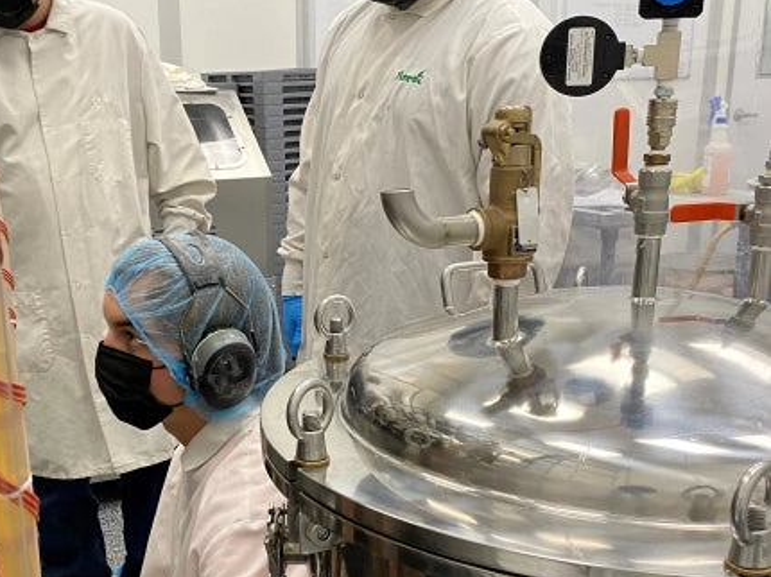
<question>Verify: pixel (752,443) has smaller depth from the camera than the dark blue trousers at (85,534).</question>
<answer>Yes</answer>
<question>Which is farther from the spot the photo was taken from, pixel (440,18) or the blue latex glove at (293,321)?</question>
<answer>The blue latex glove at (293,321)</answer>
<question>Answer this for the image: pixel (519,543) closer to the camera than pixel (456,58)?</question>
<answer>Yes</answer>
